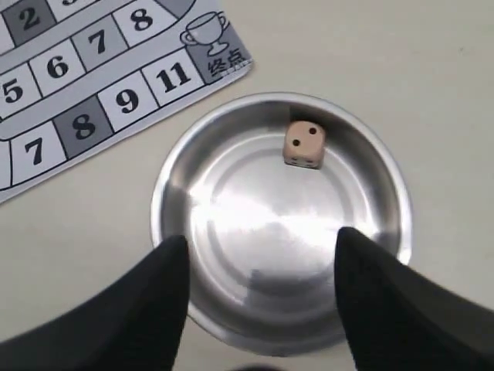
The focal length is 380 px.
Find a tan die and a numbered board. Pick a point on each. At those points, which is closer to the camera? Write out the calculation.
Tan die: pixel (305, 144), depth: about 28.3 cm
Numbered board: pixel (93, 100), depth: about 34.9 cm
Compare the depths: 28.3 < 34.9
Closer to the camera: tan die
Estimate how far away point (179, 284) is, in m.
0.106
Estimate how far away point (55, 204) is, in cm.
32.9
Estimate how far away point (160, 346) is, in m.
0.089
